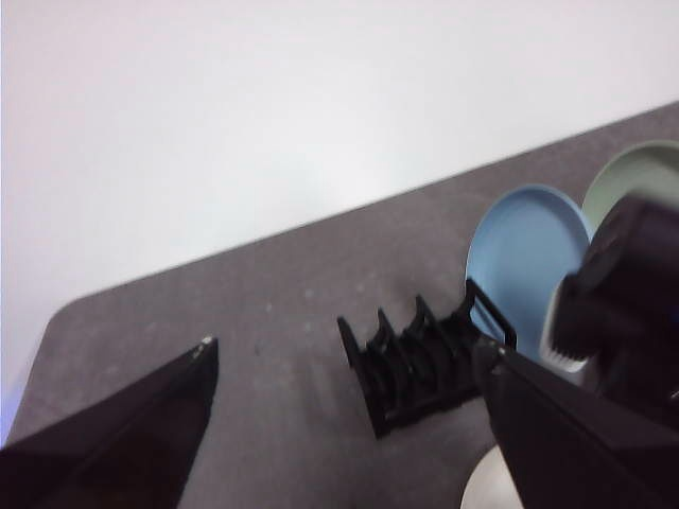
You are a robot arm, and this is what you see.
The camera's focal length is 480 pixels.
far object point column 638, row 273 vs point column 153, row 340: Point column 153, row 340
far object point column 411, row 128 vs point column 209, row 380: Point column 411, row 128
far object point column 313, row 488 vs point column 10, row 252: Point column 10, row 252
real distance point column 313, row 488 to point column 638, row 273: 409 mm
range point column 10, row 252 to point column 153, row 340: 304 mm
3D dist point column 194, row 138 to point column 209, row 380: 735 mm
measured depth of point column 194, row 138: 787 mm
